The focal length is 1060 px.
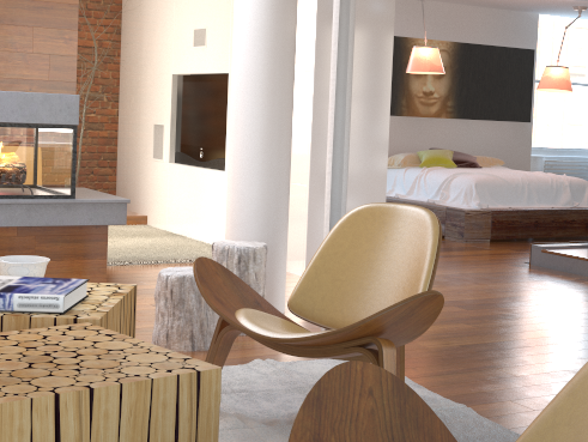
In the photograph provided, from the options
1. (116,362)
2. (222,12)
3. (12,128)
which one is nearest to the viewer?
(116,362)

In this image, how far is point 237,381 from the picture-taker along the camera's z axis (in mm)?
4164

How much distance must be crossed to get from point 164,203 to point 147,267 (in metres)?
1.97

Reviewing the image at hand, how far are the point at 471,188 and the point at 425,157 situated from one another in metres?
1.09

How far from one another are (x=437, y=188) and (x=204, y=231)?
2.65m

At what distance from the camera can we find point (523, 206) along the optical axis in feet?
31.9

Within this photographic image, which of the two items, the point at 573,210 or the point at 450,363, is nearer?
the point at 450,363

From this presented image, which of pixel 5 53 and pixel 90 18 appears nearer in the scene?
pixel 5 53

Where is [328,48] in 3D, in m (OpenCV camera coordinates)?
(0.22, -1.11, 6.78)

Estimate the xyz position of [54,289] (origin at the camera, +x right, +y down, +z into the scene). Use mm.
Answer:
(-621, 176, 2823)

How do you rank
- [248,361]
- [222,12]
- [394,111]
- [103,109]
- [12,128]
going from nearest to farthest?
[248,361] < [12,128] < [222,12] < [103,109] < [394,111]

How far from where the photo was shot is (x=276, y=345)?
3.50m

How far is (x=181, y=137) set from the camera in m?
8.75

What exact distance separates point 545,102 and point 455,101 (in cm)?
158

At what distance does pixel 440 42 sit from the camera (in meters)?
11.5

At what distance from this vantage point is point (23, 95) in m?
5.87

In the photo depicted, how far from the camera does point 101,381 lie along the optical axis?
210 centimetres

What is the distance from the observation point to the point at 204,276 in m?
3.65

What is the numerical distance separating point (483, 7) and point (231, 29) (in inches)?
192

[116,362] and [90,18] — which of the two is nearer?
[116,362]

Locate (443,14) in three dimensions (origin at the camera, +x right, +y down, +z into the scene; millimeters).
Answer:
(1649, -2271, 11555)

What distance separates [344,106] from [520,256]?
374 centimetres

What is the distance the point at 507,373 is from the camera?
14.6ft
